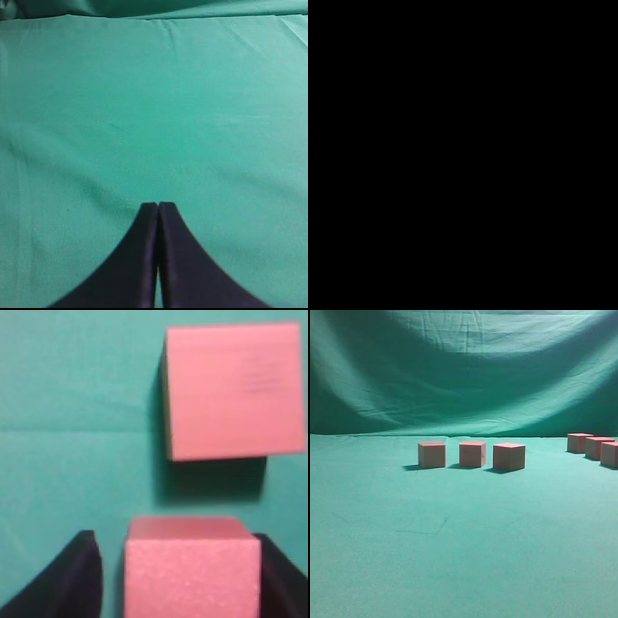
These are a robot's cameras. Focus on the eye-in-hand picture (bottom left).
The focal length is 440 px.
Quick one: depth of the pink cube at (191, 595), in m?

About 0.101 m

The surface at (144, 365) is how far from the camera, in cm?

About 12.5 cm

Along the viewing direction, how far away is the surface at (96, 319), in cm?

About 12.3 cm

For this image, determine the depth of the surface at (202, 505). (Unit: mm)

About 129 mm

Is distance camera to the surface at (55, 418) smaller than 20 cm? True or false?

True

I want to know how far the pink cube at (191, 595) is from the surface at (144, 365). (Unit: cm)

About 6.2 cm

